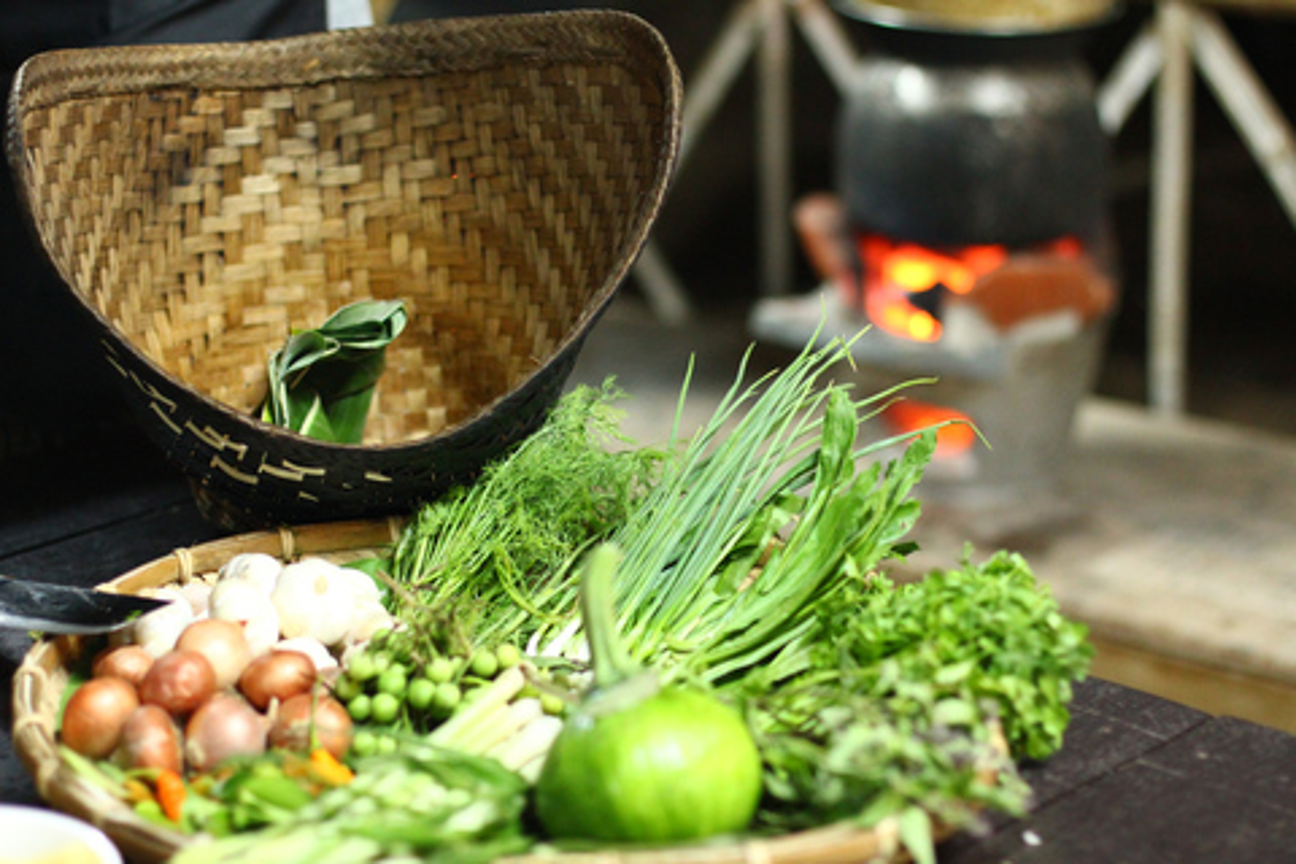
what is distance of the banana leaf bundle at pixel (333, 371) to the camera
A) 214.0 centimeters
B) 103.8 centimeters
B) 103.8 centimeters
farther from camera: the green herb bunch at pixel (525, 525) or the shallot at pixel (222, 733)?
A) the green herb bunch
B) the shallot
A) the green herb bunch
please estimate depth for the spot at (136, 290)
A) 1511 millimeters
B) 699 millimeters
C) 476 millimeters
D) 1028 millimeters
D) 1028 millimeters
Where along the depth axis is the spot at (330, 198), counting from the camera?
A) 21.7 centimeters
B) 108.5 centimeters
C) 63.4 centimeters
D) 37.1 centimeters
B) 108.5 centimeters
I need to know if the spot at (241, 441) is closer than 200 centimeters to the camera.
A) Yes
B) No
A) Yes
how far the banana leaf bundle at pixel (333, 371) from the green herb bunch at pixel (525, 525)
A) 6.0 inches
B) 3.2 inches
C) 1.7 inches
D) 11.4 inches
A) 6.0 inches
